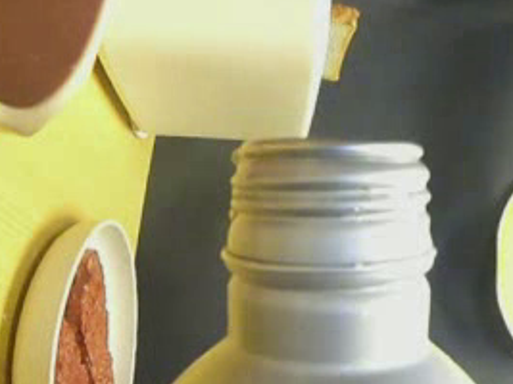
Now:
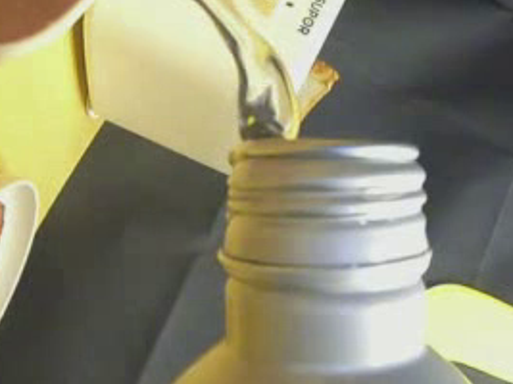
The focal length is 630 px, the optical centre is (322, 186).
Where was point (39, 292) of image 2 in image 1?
[163, 314]
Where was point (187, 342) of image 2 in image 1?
hidden
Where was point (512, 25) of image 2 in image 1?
out of view
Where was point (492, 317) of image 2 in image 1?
out of view
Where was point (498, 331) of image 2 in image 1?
out of view
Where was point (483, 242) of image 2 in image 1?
out of view
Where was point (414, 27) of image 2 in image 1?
out of view
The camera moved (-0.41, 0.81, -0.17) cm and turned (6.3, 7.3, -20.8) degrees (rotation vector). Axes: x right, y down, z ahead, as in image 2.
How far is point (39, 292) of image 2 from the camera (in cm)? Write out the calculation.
Same point in image 1: (163, 314)
Lens distortion: too large to triangulate
Estimated depth ≈ 60.0 cm
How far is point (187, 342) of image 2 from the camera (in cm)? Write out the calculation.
Same point in image 1: hidden, so can't triangulate
Estimated depth ≈ 64.7 cm
